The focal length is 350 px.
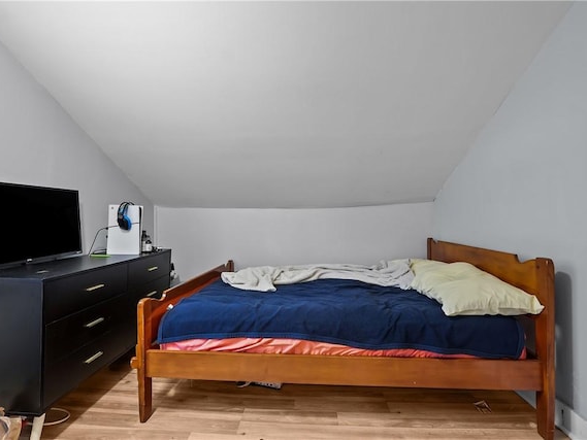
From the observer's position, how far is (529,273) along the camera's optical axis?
176 cm

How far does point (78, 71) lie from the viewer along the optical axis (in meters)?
2.20

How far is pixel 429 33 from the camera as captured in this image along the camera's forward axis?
1.94 metres

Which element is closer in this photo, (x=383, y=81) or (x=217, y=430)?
(x=217, y=430)

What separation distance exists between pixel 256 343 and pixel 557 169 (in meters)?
1.77

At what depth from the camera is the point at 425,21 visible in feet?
6.17

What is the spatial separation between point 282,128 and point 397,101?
82 centimetres

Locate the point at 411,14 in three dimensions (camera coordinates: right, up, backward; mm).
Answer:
(624, 1091, -1852)

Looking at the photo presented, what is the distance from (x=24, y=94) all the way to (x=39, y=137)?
0.26 meters

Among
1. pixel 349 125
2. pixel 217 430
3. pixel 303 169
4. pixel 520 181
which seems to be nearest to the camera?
pixel 217 430

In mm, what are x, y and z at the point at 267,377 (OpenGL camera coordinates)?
(-128, -779, -1716)

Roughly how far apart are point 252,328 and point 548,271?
143cm

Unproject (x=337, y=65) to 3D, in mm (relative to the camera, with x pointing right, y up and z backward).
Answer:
(268, 935, -2106)

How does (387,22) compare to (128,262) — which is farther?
(128,262)

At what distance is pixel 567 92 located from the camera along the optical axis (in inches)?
68.2

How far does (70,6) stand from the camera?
72.8 inches

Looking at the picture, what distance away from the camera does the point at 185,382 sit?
2.18m

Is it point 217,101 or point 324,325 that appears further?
point 217,101

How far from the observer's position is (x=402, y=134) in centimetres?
259

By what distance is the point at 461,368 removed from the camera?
5.52 feet

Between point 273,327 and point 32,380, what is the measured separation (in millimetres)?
1100

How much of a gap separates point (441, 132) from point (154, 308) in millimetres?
2249

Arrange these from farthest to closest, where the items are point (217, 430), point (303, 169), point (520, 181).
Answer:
point (303, 169), point (520, 181), point (217, 430)
